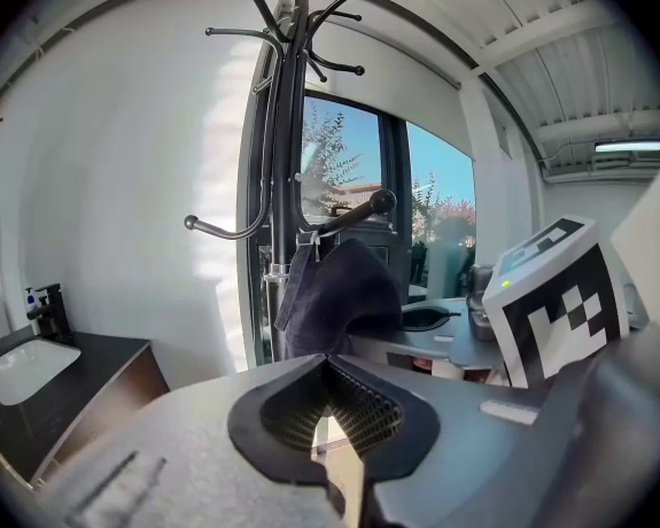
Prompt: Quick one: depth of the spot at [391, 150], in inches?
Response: That's 34.0 in.

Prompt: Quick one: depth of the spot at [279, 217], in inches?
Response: That's 7.9 in.

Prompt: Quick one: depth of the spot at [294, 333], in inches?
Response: That's 5.4 in.

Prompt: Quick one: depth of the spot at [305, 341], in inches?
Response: That's 5.3 in.

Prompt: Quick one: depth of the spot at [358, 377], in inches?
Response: That's 3.0 in.

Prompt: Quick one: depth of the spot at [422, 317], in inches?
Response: That's 5.7 in.

